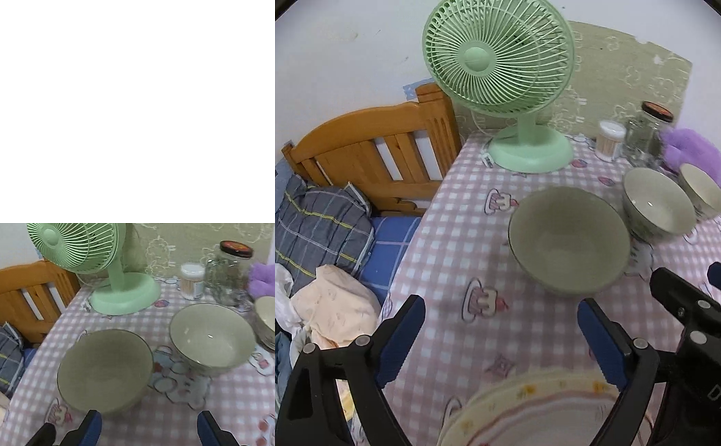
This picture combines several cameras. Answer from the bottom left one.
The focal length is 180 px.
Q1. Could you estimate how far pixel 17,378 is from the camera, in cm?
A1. 68.8

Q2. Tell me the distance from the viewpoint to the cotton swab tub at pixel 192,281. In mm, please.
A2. 376

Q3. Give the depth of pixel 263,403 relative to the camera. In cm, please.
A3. 21.9

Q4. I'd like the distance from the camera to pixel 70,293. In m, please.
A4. 0.575

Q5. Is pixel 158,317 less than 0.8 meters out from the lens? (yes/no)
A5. yes

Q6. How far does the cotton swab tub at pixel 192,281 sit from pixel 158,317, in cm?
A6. 10.9

